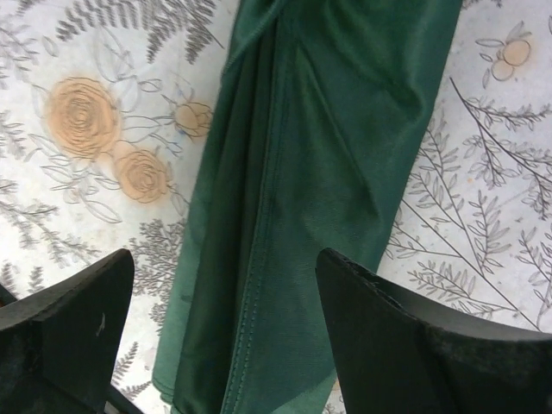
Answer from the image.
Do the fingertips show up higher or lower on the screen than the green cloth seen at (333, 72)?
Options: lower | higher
lower
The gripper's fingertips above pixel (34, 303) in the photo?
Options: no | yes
yes
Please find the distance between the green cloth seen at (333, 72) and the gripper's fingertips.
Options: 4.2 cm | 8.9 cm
8.9 cm
